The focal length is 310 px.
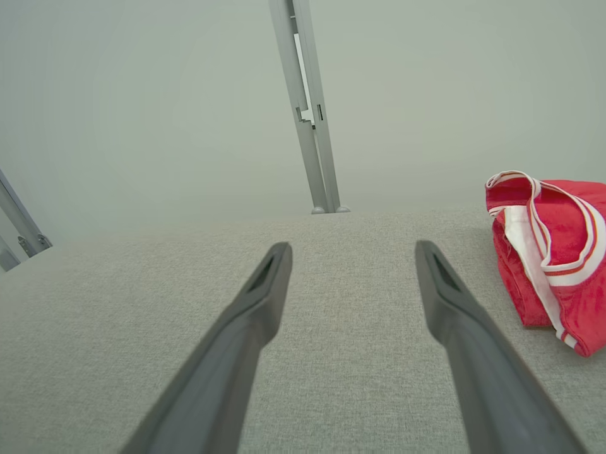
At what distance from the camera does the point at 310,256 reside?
1.314 ft

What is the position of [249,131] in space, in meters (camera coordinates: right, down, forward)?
(-0.128, -0.237, 0.793)

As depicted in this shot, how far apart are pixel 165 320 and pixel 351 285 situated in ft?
0.673

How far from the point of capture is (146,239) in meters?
0.569

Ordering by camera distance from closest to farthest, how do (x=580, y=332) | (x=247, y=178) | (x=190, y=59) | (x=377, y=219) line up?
1. (x=580, y=332)
2. (x=377, y=219)
3. (x=190, y=59)
4. (x=247, y=178)

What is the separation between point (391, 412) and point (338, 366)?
0.055 meters

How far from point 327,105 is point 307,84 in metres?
0.063

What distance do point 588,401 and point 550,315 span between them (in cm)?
6.1

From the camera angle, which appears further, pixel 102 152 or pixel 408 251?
pixel 102 152

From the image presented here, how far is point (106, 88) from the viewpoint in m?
0.827

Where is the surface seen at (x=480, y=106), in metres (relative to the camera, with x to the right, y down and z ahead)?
(0.378, -0.257, 0.615)

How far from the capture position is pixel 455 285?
8.4 centimetres

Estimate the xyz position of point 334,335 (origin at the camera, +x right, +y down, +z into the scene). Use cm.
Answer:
(3.0, 9.9, 28.2)

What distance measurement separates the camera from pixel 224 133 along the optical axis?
81.4 cm

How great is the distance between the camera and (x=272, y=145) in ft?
2.616

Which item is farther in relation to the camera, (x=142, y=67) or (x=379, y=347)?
(x=142, y=67)

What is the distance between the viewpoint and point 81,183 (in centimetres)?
100.3

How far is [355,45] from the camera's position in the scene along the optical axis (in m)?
0.627

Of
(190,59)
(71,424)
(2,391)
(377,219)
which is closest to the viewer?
(71,424)

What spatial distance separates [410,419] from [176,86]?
0.832 meters

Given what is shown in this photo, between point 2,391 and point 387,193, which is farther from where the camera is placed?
point 387,193

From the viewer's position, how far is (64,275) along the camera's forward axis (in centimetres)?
51.1

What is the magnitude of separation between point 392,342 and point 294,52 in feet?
2.101
